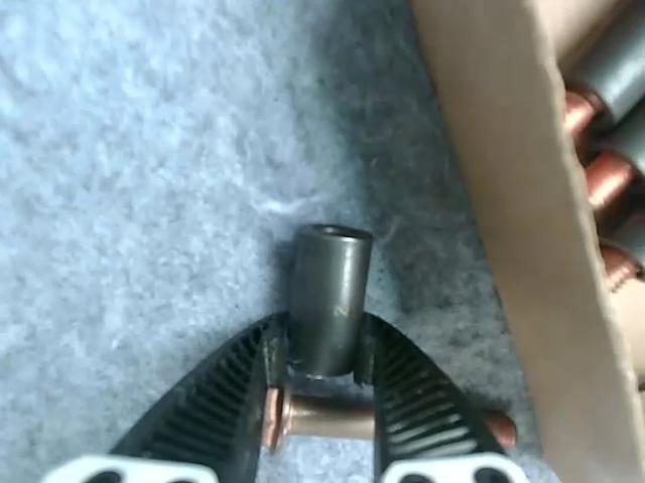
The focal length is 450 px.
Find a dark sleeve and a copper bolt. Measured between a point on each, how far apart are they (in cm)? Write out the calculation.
Dark sleeve: at (331, 281), depth ≈ 10.2 cm
Copper bolt: at (333, 415), depth ≈ 11.9 cm
Gap across the image ≈ 3.6 cm
Depth gap = 11.9 - 10.2 = 1.7 cm
Total distance = √(gap across the image² + depth gap²) = √(3.6² + 1.7²) = 4.0 cm
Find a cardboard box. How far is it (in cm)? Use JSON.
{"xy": [503, 201], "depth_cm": 9.7}
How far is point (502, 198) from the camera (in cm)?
9.6
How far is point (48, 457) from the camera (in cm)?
12.1
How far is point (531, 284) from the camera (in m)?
0.098
